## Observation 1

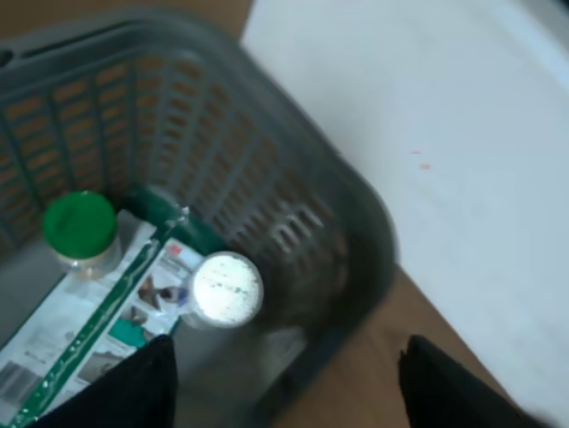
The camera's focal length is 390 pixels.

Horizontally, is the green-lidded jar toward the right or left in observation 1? Left
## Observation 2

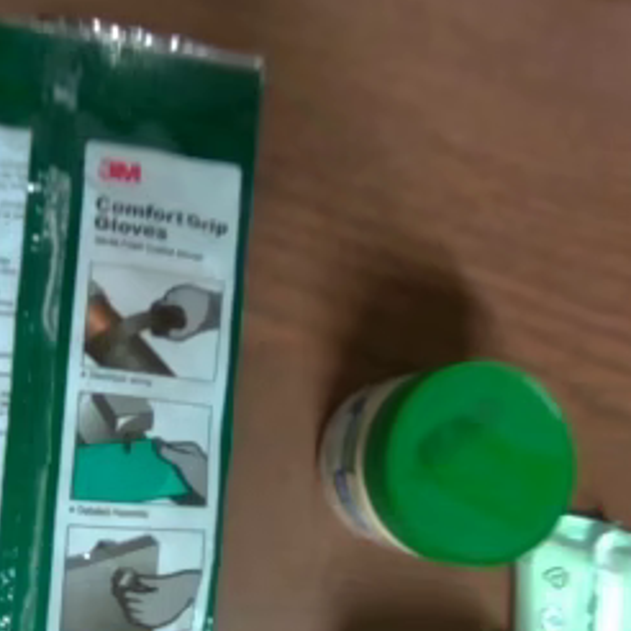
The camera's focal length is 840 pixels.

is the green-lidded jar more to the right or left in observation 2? Right
